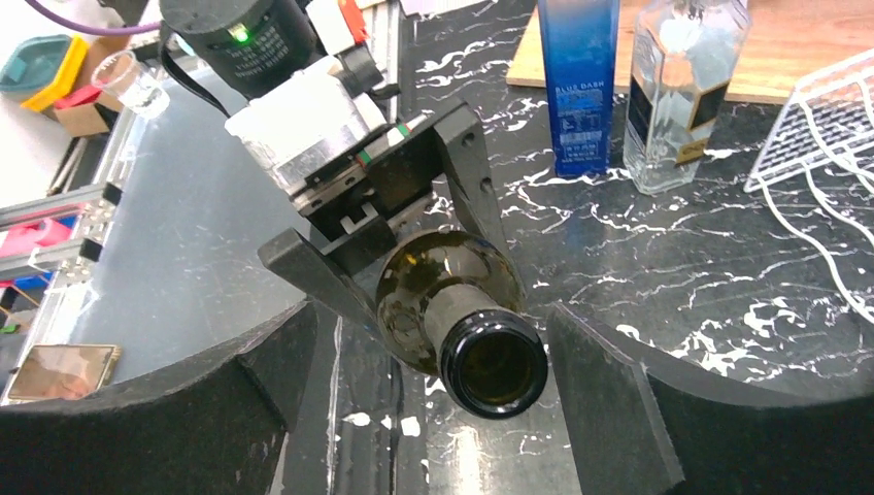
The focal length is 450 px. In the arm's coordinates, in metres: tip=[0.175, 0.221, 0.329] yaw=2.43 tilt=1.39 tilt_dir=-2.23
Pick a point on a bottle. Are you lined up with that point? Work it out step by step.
Bottle: pixel (454, 329)
Where the gripper would land if it went straight down: (436, 314)
Error right in the image: about 0.012 m
Error up in the image: about -0.015 m
Image right, in the arm's axes = (cos(yaw), sin(yaw)) = (cos(2.43), sin(2.43)) = (-0.757, 0.653)
Image up, in the arm's axes = (-sin(yaw), cos(yaw)) = (-0.653, -0.757)
Move = error right * image right + error up * image up = 0.012 * (-0.757, 0.653) + (-0.015) * (-0.653, -0.757) = (0.001, 0.019) m
Target = tip + move = (0.175, 0.221) + (0.001, 0.019) = (0.176, 0.240) m
Distance to move = sqrt(0.001^2 + 0.019^2) = 0.019 m
Lined up (within 0.02 m)? 0.019 < 0.02, so yes
